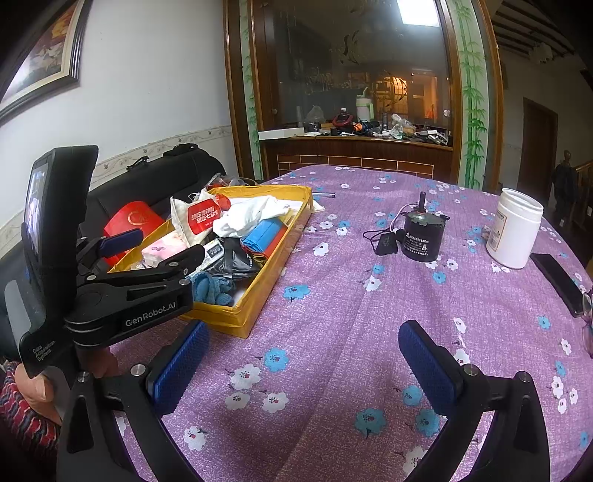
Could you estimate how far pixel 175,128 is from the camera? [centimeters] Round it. About 125 centimeters.
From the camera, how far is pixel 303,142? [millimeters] About 1274 millimeters.
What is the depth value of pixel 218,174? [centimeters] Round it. About 123 centimeters.
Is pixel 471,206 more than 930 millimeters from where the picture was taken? No.
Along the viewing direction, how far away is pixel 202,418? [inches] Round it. About 5 inches.
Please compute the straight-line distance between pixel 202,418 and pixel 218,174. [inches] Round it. About 52 inches.
